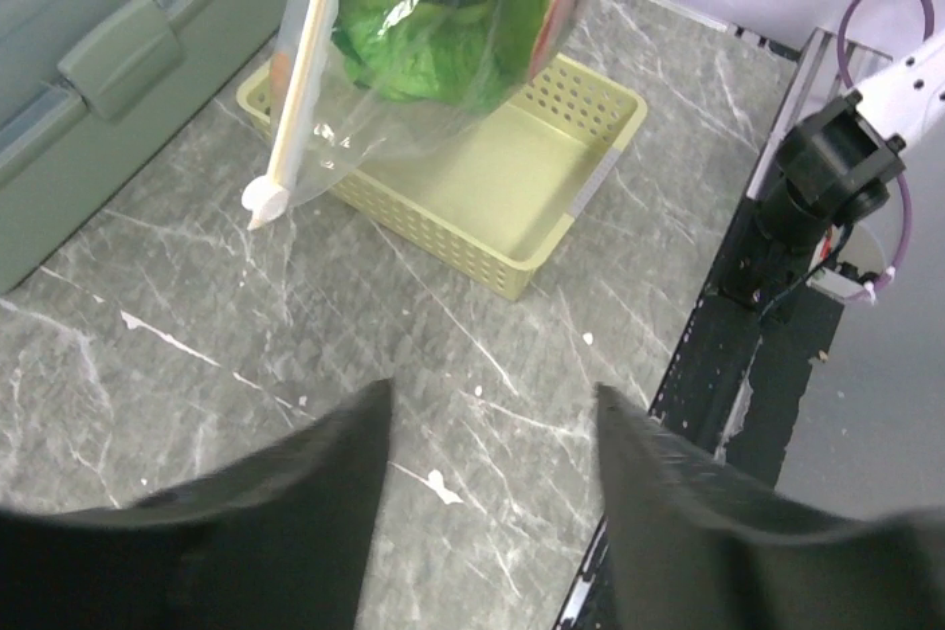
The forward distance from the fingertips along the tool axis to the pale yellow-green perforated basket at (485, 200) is 36.1 cm.
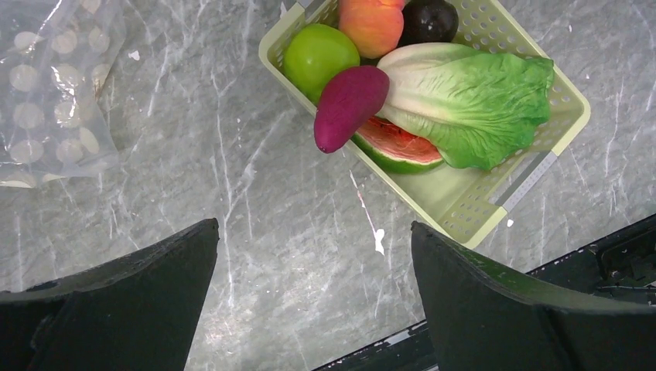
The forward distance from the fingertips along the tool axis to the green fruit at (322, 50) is 22.5 cm.
